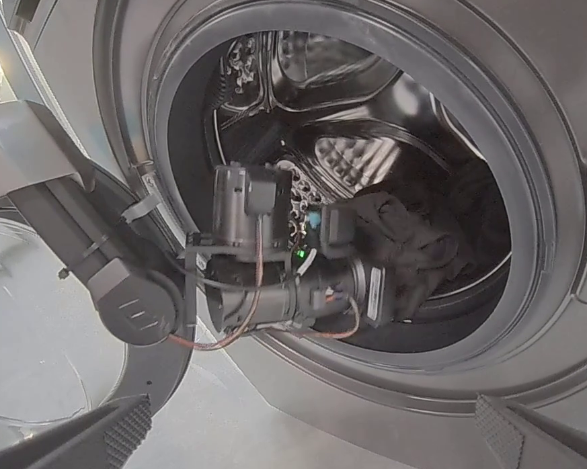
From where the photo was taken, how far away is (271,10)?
0.16 meters

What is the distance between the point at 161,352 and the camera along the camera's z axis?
15.79 inches

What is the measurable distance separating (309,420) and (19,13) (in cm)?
72.1

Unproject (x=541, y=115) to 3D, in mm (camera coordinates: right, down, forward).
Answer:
(105, -50, 124)

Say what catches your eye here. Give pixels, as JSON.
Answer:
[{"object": "garment", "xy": [418, 226]}]

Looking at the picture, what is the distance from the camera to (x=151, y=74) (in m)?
0.24

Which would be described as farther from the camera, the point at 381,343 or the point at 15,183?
the point at 381,343

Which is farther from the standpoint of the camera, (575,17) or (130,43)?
(130,43)

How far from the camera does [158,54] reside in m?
0.23

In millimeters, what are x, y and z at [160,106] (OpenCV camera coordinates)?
(-104, -99, 253)

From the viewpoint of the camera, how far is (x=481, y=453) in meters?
0.33

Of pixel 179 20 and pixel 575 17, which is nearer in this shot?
pixel 575 17

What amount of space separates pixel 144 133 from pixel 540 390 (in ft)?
1.29

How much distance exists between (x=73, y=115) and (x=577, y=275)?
1.558 ft

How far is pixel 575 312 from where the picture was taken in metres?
0.17

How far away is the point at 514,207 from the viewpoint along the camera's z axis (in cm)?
15.4

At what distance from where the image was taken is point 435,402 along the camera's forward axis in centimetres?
31.2
